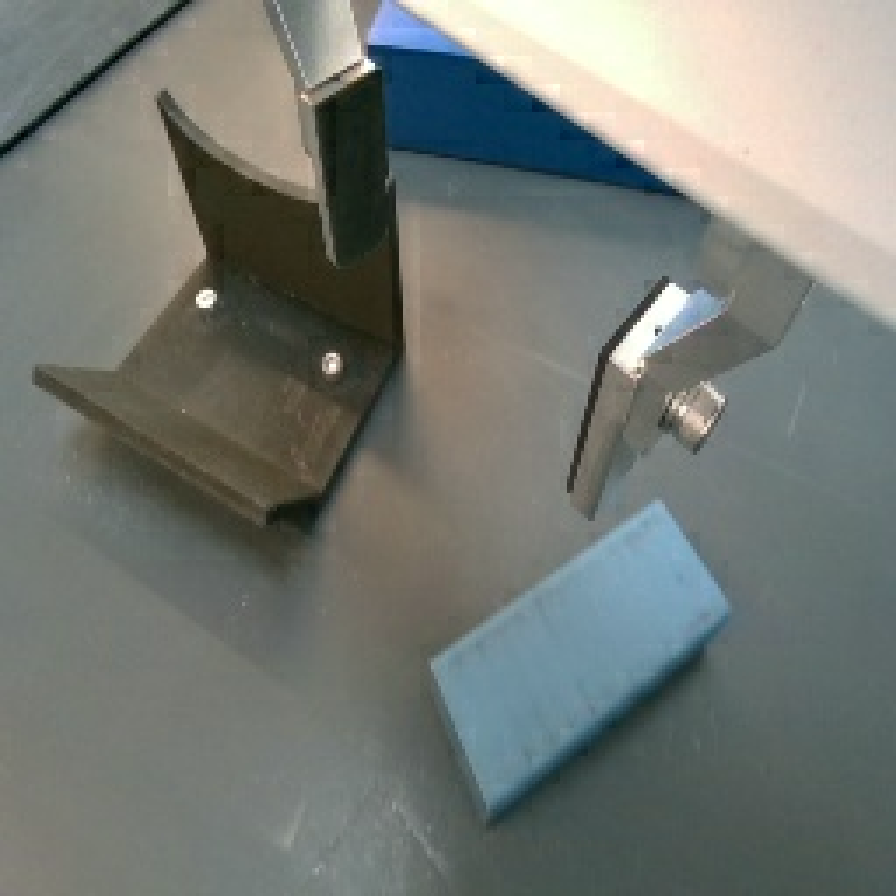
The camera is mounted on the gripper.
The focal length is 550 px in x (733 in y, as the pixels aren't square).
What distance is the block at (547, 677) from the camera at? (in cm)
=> 18.0 cm
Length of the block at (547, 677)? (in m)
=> 0.100 m
